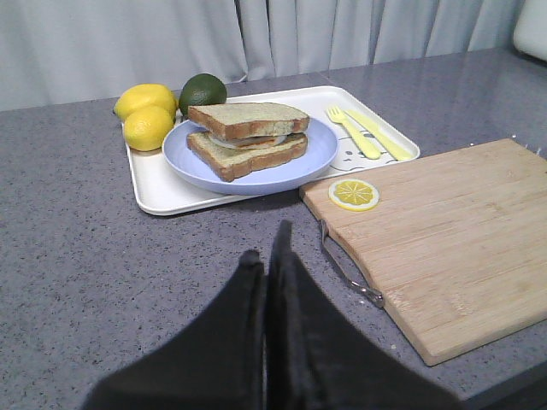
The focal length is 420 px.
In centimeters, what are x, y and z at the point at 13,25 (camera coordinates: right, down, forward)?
(-37.9, -23.4, 61.3)

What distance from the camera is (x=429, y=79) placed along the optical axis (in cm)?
83.0

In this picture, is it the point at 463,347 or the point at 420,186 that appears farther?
the point at 420,186

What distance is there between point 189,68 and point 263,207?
391mm

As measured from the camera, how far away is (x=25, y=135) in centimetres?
61.1

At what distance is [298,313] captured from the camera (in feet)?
0.279

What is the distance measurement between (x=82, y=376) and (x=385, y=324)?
0.243 meters

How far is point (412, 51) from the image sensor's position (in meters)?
0.926

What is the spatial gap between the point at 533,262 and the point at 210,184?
32.9 cm

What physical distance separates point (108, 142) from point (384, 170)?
38.4 cm

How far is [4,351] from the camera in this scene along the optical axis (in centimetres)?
33.2

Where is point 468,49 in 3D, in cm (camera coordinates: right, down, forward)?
(45.1, -31.8, 98.0)

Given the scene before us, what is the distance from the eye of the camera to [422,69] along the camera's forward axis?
87.4 cm

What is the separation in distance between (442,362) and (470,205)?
202 mm

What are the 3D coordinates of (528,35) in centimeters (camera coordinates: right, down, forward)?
(54.4, -32.2, 90.3)

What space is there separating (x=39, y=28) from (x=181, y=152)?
307mm

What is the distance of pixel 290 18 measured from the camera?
770 millimetres

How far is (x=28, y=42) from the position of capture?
24.94 inches

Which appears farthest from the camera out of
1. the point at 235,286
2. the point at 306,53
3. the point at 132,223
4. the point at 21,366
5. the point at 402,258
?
the point at 306,53

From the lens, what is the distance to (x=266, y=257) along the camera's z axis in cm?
42.1

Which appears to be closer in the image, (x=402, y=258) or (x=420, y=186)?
(x=402, y=258)

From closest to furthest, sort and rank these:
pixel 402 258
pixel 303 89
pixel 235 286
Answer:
pixel 235 286
pixel 402 258
pixel 303 89

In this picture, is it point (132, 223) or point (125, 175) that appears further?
point (125, 175)
